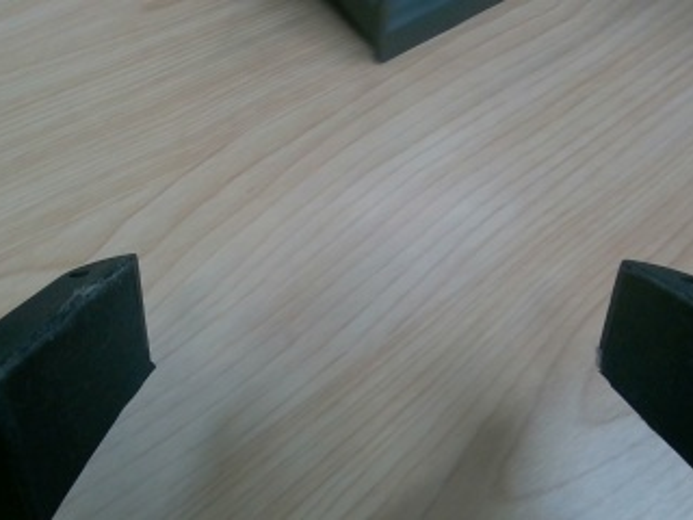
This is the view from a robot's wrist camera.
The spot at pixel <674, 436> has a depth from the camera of 8 cm.
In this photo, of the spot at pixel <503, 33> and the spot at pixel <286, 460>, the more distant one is the spot at pixel <503, 33>.
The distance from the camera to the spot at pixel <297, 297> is 13 cm.
